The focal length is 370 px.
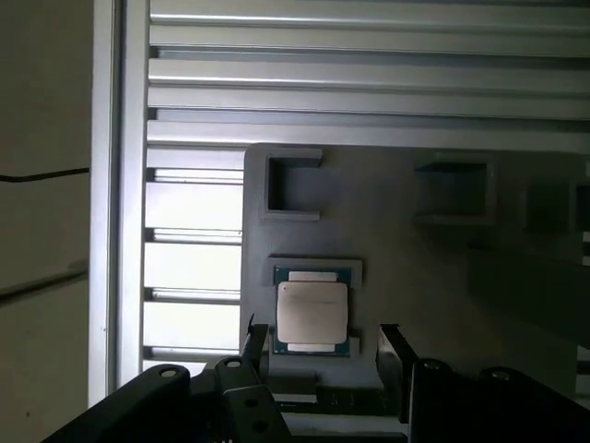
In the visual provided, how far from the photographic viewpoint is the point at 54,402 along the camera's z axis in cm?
110.1

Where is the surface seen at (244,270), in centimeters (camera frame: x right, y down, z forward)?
(-3.3, 2.9, 23.3)

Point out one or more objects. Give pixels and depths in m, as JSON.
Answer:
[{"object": "chip", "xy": [312, 313], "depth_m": 0.218}]

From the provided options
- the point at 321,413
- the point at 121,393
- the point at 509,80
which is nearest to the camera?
the point at 121,393

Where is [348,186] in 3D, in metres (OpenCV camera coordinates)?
(0.033, -0.025, 0.230)

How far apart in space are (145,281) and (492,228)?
8.99 inches

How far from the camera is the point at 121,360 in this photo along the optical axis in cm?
24.3

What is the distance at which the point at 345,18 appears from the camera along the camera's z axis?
233 millimetres

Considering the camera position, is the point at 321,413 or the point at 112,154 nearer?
the point at 321,413

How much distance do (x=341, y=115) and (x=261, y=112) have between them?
5.2 centimetres

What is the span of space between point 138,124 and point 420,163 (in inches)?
7.14

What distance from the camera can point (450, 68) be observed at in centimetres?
23.3

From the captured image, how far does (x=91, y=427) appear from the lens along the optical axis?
0.253 feet

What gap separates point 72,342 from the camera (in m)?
1.088

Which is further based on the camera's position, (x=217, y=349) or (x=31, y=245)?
(x=31, y=245)

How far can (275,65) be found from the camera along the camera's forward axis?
23.5cm

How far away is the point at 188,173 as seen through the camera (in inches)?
9.41

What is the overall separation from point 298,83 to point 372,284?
138 millimetres
